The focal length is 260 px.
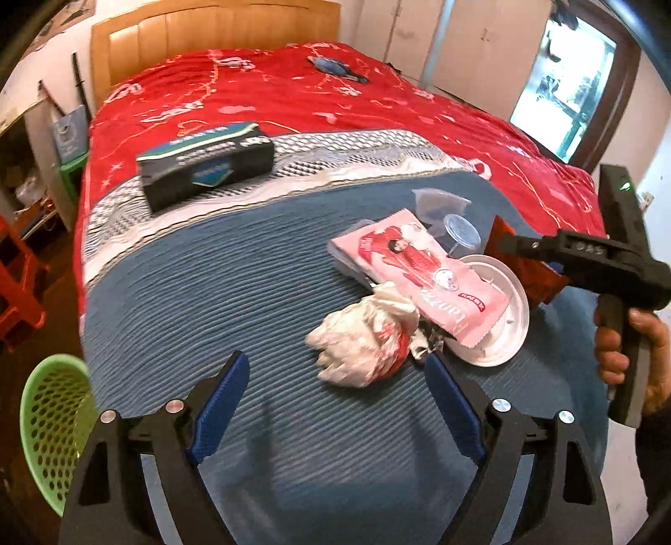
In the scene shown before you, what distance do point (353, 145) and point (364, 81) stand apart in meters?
0.900

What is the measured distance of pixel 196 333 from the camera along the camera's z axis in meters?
0.169

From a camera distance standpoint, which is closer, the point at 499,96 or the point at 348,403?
the point at 348,403

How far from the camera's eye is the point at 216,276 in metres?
0.199

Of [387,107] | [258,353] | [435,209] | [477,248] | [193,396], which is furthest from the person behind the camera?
[387,107]

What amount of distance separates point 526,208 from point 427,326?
454 millimetres

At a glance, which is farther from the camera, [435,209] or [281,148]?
[281,148]

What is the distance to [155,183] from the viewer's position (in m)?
0.221

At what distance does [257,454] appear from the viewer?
129mm

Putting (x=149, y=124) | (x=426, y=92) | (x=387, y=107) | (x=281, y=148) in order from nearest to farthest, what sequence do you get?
(x=281, y=148) → (x=149, y=124) → (x=387, y=107) → (x=426, y=92)

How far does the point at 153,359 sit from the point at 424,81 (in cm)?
222.6

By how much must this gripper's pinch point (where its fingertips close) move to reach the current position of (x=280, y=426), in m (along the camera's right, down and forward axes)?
(-0.033, 0.051, 0.009)

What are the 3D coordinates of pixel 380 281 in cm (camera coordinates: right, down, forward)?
(3.1, -0.3, 17.5)

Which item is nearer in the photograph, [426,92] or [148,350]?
[148,350]

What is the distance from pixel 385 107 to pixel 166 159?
656mm

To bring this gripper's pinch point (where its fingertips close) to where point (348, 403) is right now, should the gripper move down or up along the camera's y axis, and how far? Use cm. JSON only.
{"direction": "down", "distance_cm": 3.9}

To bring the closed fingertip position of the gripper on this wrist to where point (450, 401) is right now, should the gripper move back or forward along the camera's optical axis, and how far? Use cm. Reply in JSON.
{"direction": "back", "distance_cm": 4.8}

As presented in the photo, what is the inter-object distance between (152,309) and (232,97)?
66.5 cm

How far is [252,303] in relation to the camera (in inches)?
7.49

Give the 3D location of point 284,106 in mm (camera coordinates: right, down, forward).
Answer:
(-117, -414, 487)

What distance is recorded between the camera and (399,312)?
0.140 m

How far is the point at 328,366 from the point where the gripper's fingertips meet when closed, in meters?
0.020

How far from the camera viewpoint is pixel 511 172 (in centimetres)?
50.7

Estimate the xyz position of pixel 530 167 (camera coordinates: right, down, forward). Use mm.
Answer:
(638, -385, 596)

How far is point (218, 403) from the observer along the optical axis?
7.7cm

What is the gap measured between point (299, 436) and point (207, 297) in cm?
12.5

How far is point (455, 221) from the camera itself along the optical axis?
8.71 inches
